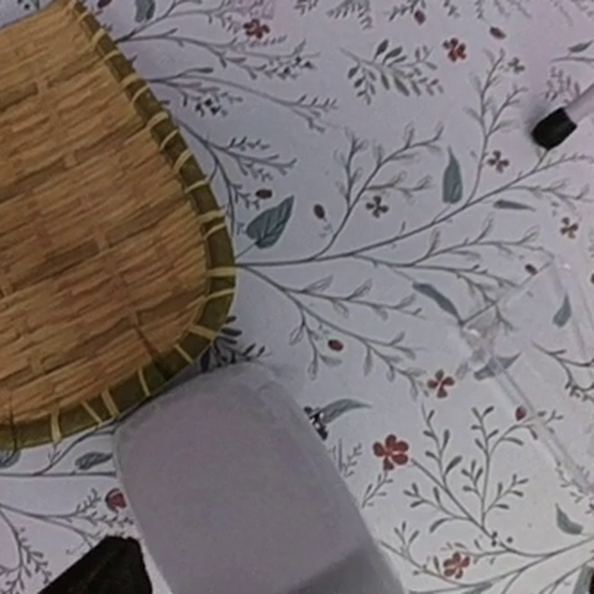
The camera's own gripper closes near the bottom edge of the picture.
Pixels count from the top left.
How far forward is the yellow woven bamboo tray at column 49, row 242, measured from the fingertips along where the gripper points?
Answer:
188 millimetres forward.
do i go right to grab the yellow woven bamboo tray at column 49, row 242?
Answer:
no
